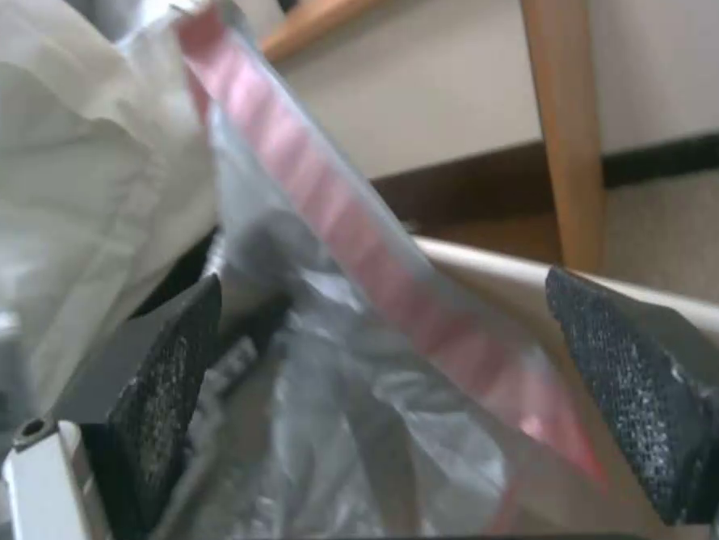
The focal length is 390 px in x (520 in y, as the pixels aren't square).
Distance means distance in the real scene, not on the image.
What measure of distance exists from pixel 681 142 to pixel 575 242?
1.135 feet

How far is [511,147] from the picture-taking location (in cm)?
42.3

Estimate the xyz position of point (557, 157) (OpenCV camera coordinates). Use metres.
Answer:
(0.203, -0.087, 0.407)

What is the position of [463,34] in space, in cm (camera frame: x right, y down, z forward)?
(10.0, -17.0, 37.9)

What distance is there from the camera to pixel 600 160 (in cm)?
68.4

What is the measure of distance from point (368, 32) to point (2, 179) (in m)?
0.362

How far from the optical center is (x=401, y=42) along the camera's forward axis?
1.339 ft

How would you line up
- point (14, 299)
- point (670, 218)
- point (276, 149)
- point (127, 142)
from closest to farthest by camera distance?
point (276, 149), point (14, 299), point (127, 142), point (670, 218)

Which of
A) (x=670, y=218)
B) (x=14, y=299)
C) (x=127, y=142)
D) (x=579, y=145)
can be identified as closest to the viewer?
(x=14, y=299)

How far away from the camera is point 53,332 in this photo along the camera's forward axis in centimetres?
36.9

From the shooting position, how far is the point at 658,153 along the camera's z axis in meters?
0.661

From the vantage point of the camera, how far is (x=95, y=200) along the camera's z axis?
0.412 meters

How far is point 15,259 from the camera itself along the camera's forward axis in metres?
0.346

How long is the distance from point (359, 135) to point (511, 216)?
1.138ft

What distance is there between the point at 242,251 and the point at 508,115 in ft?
1.040

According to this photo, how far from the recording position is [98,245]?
0.414 m

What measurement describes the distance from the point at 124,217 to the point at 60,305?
10.2 centimetres

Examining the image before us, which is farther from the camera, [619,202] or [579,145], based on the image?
[619,202]

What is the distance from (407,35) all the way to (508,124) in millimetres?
125

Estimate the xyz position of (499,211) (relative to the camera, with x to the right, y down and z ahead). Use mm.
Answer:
(257, -81, 727)

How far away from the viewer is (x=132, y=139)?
1.387 feet

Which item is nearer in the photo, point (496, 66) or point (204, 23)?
point (204, 23)

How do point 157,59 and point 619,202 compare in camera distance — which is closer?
point 157,59
